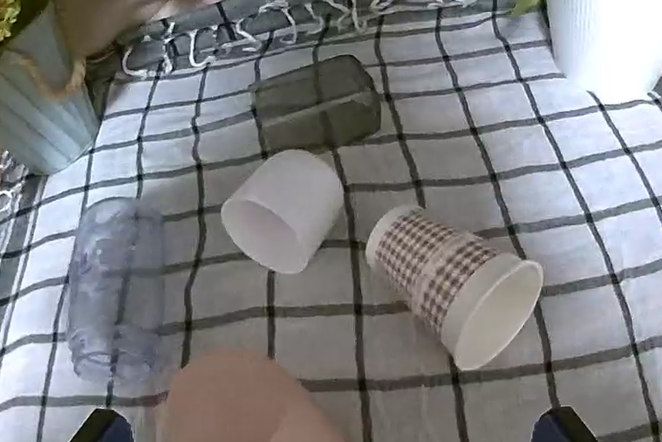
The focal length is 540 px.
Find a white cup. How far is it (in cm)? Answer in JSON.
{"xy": [287, 206], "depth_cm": 33.1}
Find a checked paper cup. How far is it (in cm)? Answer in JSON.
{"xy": [471, 293], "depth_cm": 27.0}
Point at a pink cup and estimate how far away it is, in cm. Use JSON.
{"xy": [243, 423], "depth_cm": 21.3}
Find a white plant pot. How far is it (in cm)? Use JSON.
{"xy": [617, 5], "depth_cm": 33.2}
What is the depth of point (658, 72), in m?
0.39
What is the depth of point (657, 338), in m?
0.30
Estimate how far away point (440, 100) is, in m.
0.45
